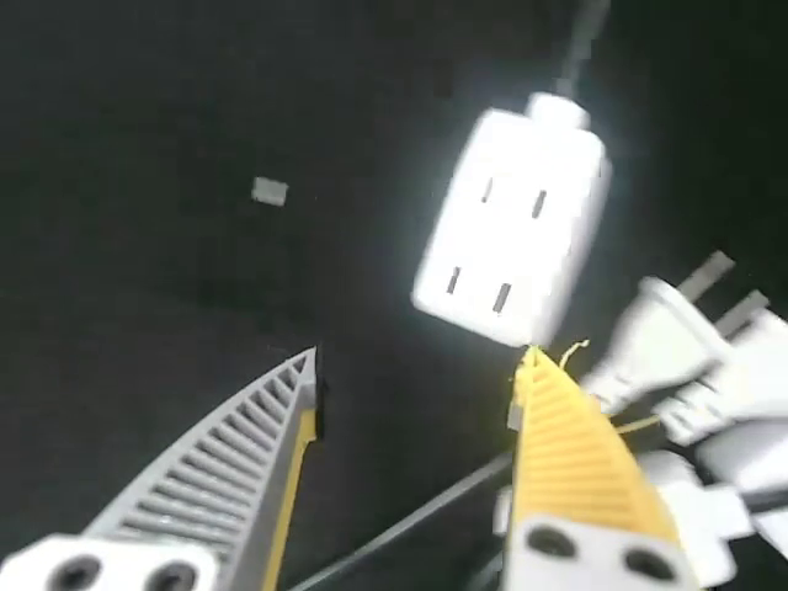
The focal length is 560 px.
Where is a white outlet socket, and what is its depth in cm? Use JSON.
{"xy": [512, 233], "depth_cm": 12.1}
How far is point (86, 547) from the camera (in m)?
0.071
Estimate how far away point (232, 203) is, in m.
0.150
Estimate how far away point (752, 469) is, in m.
0.122
